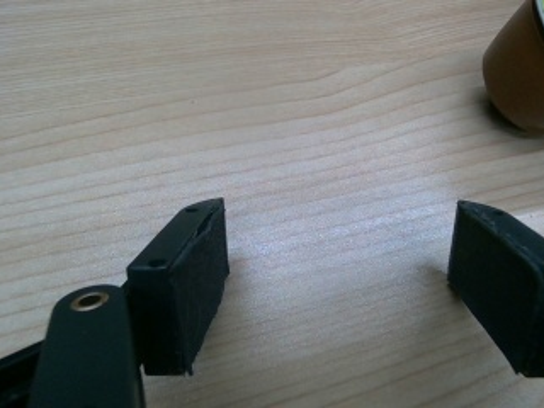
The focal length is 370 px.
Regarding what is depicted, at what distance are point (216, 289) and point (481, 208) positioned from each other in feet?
0.21

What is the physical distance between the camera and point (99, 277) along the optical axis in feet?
0.37

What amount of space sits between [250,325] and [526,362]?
0.217ft

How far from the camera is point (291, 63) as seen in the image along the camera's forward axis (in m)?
0.15

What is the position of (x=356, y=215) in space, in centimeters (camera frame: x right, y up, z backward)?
(2.7, -0.4, -11.8)

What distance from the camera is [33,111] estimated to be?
0.485ft

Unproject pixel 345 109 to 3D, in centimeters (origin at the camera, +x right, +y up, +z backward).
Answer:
(2.9, 3.6, -14.0)

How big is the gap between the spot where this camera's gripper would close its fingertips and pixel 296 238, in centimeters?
1.3

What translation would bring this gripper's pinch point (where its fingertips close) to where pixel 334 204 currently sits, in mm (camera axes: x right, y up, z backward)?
(1, 7, -8)

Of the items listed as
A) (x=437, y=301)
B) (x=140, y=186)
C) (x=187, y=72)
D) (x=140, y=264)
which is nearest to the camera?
(x=140, y=264)

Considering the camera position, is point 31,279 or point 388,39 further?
point 388,39

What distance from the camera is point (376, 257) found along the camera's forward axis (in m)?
0.11

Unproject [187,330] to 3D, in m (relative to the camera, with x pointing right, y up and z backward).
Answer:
(-0.016, -0.024, -0.070)

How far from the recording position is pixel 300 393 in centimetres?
9.4

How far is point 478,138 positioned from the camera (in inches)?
5.12

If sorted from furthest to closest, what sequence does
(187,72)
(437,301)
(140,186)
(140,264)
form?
(187,72) → (140,186) → (437,301) → (140,264)

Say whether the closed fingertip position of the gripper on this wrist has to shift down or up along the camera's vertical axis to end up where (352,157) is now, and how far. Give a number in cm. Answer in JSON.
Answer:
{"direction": "up", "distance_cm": 2.4}

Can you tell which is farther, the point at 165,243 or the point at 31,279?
the point at 31,279

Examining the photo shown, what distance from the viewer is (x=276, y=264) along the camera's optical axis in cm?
11.2

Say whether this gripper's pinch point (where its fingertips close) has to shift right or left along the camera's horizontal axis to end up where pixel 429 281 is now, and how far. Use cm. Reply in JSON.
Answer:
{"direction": "right", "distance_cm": 2.7}

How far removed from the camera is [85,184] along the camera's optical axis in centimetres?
13.0

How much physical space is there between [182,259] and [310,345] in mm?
49

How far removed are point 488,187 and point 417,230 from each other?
1.23 inches

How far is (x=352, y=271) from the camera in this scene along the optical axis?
109 mm

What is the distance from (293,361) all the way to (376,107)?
9.6 centimetres

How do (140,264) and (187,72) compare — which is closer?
(140,264)
